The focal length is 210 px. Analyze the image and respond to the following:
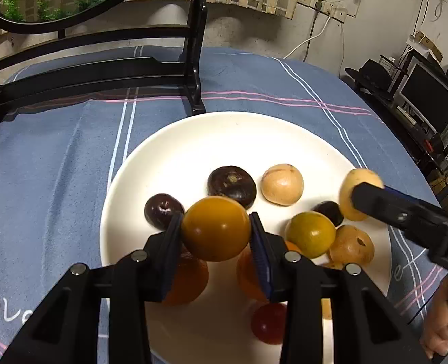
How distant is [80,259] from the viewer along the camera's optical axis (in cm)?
12.5

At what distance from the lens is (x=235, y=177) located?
0.174m

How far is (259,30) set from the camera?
74.7cm

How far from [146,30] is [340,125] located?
313 mm

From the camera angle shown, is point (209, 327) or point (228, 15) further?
point (228, 15)

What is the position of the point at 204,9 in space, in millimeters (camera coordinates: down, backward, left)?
(-192, -174, 19)

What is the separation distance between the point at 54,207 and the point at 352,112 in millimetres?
469

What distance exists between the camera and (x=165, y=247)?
87 millimetres

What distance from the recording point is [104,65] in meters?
0.199

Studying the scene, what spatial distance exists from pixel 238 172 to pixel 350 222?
4.88 inches

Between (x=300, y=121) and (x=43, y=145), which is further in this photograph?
(x=300, y=121)

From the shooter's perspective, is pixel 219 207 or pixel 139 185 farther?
pixel 139 185

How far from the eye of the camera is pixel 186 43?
8.60 inches

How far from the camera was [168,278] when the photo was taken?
0.077 m

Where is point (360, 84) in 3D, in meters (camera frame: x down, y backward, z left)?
(-0.503, -0.853, -0.748)

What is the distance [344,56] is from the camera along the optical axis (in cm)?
89.3

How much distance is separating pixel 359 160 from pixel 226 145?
0.644ft

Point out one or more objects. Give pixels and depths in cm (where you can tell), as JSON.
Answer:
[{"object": "orange fruit", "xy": [216, 228], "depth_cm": 9.5}, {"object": "white plate", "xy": [215, 141], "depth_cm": 20.7}, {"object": "blue striped tablecloth", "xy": [46, 169], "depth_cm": 15.8}, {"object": "monitor", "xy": [432, 94]}]
